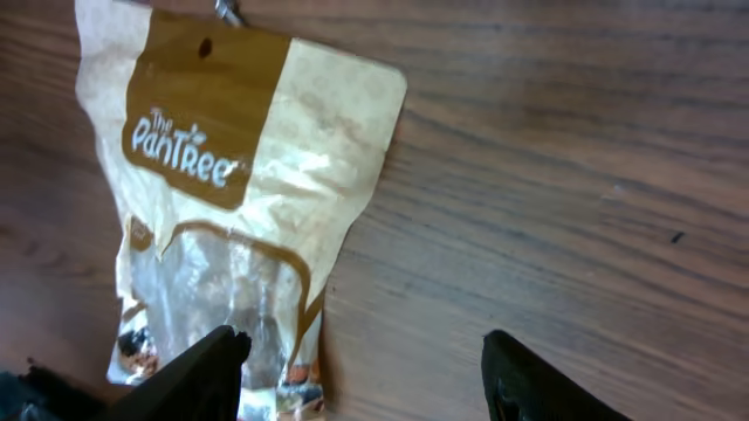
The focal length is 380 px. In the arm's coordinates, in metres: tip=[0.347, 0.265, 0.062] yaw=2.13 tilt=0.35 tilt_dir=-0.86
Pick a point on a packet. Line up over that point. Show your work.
Packet: pixel (242, 116)
Where the gripper would land: (431, 222)
Error right in the image ≈ -0.075 m
Error up in the image ≈ 0.038 m
Image right, in the arm's axes = (cos(yaw), sin(yaw)) = (cos(2.13), sin(2.13)) = (-0.531, 0.848)
Image up, in the arm's axes = (-sin(yaw), cos(yaw)) = (-0.848, -0.531)
Move = error right × image right + error up × image up = -0.075 × (-0.531, 0.848) + 0.038 × (-0.848, -0.531) = (0.008, -0.084) m
New position = tip + move = (0.347, 0.265) + (0.008, -0.084) = (0.355, 0.181) m
Distance to move = √(0.008² + (-0.084)²) = 0.084 m
Already lined up (within 0.02 m)? 0.084 ≥ 0.02, so no
